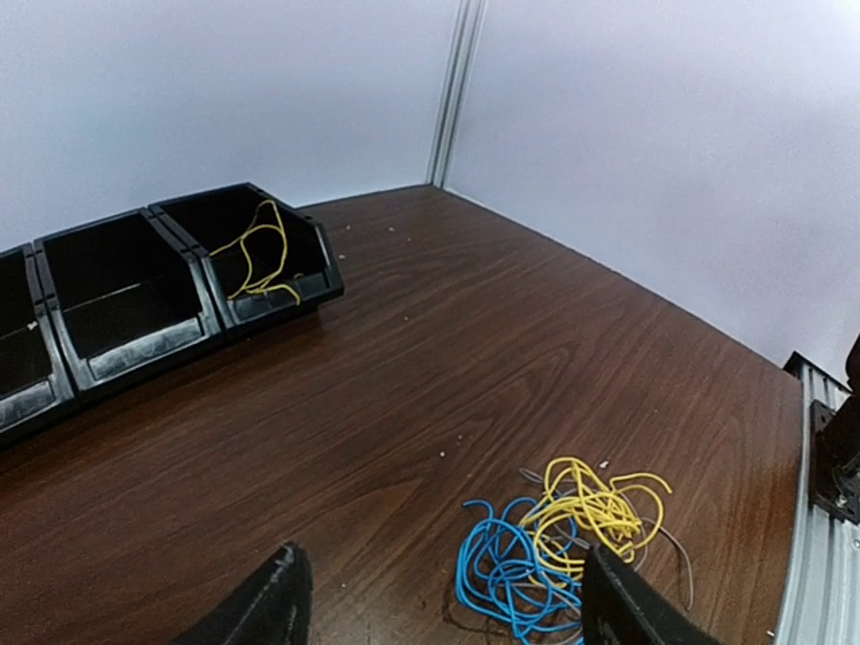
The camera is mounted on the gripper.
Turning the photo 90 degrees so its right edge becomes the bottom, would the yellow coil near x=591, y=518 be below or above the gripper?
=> below
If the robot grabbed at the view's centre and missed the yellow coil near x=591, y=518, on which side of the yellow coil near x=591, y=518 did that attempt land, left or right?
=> left
